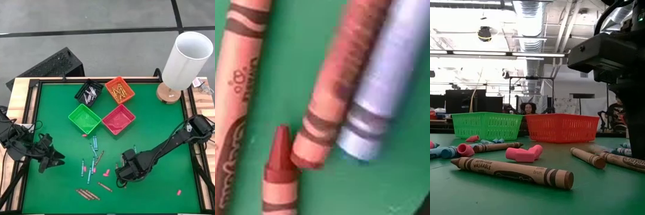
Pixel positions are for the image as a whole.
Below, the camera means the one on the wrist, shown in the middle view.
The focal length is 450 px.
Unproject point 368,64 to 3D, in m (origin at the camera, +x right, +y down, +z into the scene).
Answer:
(0.010, -0.009, 0.100)

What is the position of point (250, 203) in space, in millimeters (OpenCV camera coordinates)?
(-18, 25, 123)

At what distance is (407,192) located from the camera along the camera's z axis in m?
0.11

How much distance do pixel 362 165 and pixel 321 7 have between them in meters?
0.04

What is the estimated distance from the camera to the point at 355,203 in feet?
0.36

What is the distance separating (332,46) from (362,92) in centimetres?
1.2

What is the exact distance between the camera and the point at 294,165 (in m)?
0.11

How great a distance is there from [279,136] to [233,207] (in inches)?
1.03

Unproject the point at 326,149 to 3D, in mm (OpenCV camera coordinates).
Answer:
(1, 10, 107)

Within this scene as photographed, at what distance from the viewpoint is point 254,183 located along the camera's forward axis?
12.1 cm

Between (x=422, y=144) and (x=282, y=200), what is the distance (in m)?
0.04

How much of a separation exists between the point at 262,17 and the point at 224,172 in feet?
0.13

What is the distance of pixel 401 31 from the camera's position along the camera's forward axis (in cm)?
9.5

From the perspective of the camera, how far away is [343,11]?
102mm

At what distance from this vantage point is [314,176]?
0.11 m

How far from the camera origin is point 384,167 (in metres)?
0.11

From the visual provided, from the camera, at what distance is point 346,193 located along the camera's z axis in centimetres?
11.2

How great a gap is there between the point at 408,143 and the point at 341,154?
1.7cm
